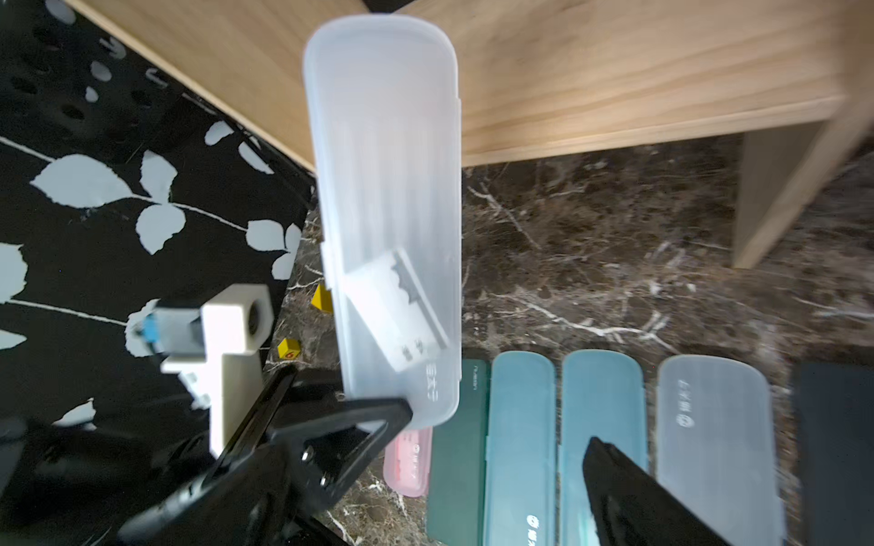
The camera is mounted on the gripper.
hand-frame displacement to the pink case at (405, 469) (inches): left by 1.6, down by 12.5 and forward by 8.1
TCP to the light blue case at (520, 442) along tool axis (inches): 6.9
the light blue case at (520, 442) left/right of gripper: right
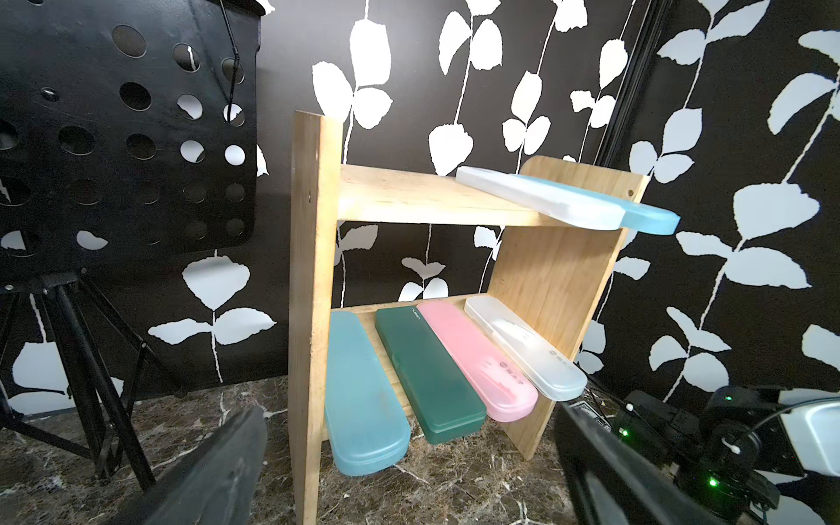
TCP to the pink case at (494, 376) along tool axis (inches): 7.9
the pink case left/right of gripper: right
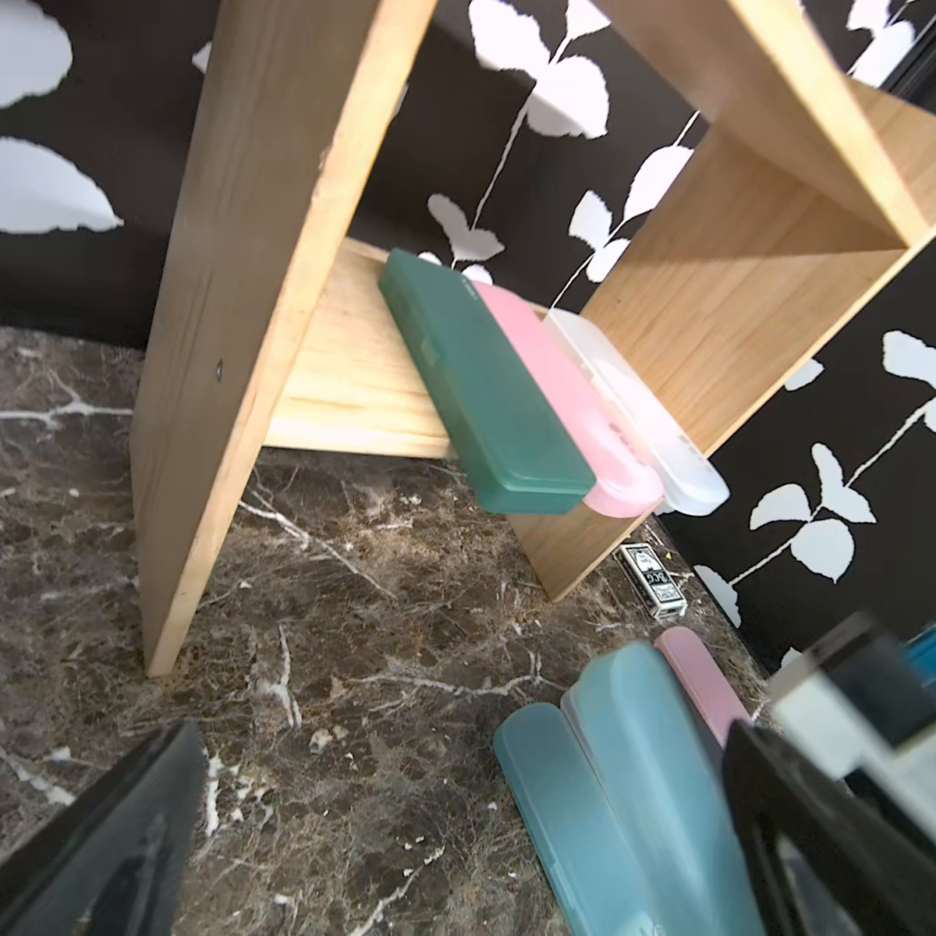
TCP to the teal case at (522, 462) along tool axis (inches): 6.7
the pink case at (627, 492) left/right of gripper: right
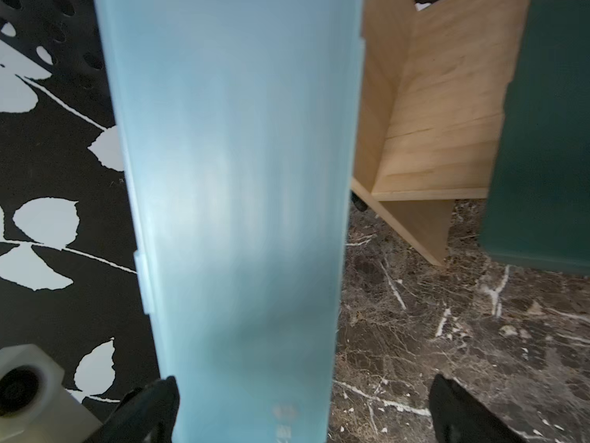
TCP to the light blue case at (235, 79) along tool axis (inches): 0.7
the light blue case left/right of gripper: left
